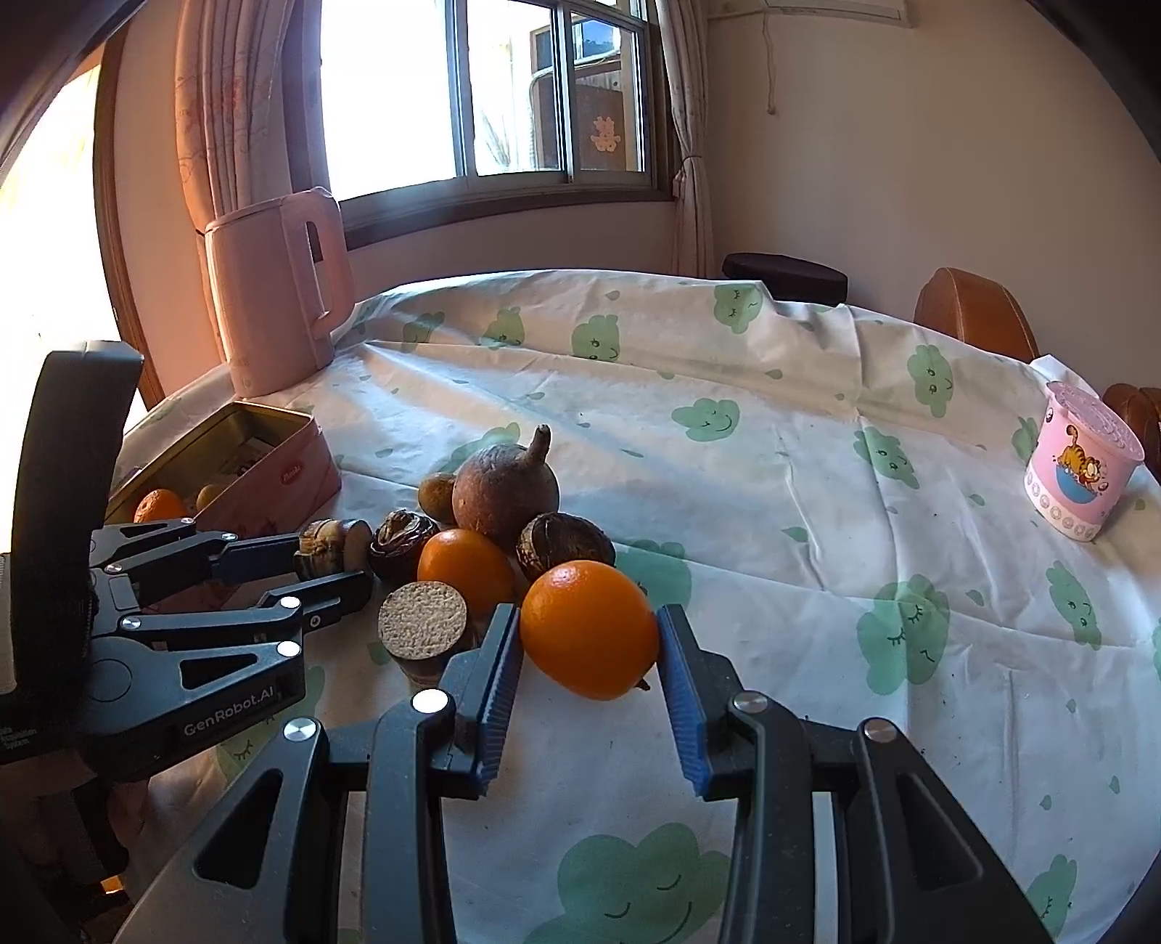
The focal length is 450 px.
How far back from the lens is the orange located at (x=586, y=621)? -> 10.2 centimeters
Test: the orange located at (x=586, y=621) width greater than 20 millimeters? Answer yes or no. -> Yes
